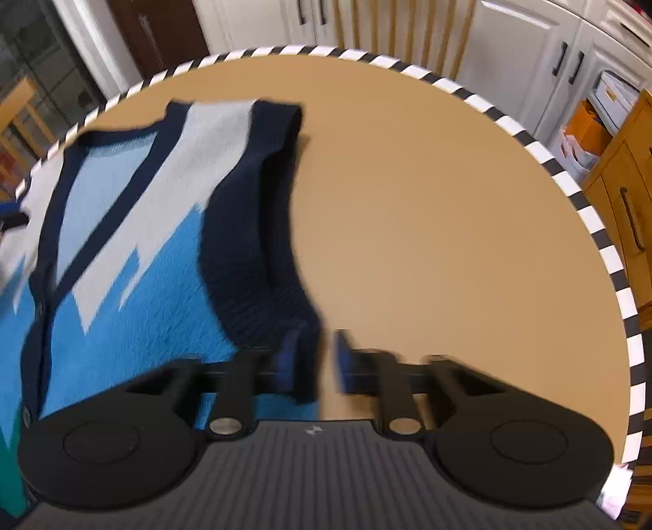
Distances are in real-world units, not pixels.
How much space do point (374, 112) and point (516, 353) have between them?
268 millimetres

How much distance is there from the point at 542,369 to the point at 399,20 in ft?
2.938

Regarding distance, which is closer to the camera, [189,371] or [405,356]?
[189,371]

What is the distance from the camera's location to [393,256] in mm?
224

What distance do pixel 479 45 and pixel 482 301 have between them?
917 millimetres

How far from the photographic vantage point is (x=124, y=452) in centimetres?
4.2

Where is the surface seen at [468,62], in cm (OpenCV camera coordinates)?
(46.8, -67.1, 71.7)

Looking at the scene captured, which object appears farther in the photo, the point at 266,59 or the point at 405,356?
the point at 266,59

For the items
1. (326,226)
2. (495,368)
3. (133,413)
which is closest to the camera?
(133,413)

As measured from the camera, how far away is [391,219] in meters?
0.235

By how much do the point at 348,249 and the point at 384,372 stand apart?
15.1 centimetres

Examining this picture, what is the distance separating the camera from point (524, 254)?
8.50 inches

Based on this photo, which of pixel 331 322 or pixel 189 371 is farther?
pixel 331 322

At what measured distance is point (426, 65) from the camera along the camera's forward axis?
0.708m

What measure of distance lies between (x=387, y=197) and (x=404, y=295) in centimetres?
8.5

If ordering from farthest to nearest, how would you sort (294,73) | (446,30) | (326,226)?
1. (446,30)
2. (294,73)
3. (326,226)

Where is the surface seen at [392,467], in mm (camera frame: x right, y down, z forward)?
(13, 35, 46)

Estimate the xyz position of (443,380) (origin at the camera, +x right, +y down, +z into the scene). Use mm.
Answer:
(34, 30, 77)

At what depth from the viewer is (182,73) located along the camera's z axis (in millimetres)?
370

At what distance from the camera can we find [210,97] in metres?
0.332

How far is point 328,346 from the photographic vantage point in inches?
7.85

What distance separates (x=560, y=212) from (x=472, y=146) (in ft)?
0.367

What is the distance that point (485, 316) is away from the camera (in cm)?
20.0
